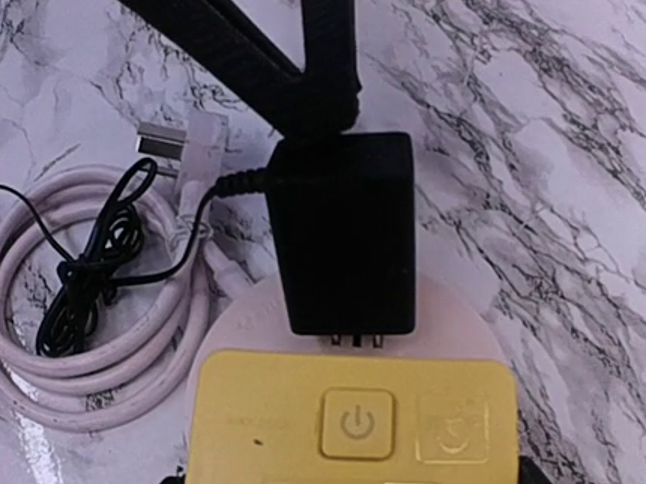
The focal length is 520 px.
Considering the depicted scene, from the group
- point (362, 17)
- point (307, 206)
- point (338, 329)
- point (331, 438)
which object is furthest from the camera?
point (362, 17)

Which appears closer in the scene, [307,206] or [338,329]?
[307,206]

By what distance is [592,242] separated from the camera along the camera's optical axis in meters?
0.217

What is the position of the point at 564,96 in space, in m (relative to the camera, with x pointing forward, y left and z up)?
(0.268, -0.138, 0.083)

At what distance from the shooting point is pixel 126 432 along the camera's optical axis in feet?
0.542

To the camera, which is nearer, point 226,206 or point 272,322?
point 272,322

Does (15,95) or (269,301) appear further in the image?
(15,95)

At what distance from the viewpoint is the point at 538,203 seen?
0.227m

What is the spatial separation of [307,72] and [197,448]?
7.6 cm

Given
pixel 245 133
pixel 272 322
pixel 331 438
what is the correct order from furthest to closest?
pixel 245 133
pixel 272 322
pixel 331 438

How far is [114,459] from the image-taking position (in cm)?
16.0

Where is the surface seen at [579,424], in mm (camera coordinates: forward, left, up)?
(175, -98, -70)

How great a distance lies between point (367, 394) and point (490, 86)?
22.6 cm

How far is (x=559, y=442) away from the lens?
6.73 inches

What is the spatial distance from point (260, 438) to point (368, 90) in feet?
0.678

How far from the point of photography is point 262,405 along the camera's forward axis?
0.287 feet

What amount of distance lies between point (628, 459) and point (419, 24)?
0.840ft

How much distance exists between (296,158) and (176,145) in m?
0.096

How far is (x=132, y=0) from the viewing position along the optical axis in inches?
3.65

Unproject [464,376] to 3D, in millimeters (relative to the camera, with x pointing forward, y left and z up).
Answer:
(90, -26, -24)

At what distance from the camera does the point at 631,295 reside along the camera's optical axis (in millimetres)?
205

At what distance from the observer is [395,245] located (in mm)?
120

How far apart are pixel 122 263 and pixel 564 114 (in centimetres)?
23.4
